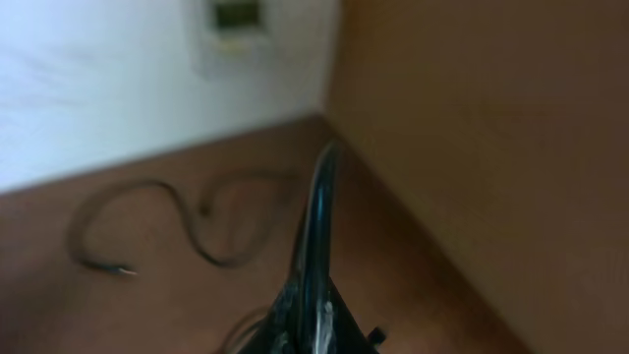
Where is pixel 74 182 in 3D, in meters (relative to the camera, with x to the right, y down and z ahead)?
(-0.371, 0.010, 0.494)

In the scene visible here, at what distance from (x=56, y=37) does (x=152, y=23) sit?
108 mm

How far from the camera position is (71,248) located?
0.423m

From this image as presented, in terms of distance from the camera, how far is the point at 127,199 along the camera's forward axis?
0.486m

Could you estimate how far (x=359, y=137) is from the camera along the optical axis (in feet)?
1.965

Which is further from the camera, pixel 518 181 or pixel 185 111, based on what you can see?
pixel 185 111

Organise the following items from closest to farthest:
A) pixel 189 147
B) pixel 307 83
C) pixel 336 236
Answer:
pixel 336 236, pixel 189 147, pixel 307 83

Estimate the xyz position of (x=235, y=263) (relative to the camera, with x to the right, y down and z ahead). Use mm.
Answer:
(-105, 120, 438)

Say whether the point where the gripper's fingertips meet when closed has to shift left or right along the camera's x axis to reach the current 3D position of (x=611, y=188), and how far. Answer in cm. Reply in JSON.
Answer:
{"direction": "right", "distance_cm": 27.7}

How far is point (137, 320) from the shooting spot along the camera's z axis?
375mm

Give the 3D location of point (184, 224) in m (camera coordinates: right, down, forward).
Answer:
(-0.187, 0.072, 0.468)

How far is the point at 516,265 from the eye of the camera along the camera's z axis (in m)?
0.395

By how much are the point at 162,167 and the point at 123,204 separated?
0.284 feet

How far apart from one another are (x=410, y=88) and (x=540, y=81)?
0.564ft

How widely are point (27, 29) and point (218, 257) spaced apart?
1.134 feet

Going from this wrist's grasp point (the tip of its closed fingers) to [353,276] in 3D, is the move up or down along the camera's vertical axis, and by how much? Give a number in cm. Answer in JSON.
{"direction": "down", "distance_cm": 10.6}

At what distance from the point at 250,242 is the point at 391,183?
260 mm

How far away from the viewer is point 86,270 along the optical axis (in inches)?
15.97

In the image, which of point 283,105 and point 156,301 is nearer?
point 156,301

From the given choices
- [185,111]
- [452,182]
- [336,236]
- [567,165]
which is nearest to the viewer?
[567,165]

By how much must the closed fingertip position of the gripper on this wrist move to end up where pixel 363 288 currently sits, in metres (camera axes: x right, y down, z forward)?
(0.070, 0.119, 0.339)

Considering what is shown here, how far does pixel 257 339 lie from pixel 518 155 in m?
0.387

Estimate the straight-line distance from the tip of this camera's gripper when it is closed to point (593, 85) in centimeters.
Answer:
33.3

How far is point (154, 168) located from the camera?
532 millimetres

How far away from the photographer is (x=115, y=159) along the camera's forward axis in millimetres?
522

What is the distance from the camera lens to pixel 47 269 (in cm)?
40.1

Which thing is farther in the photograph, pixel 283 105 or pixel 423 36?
pixel 283 105
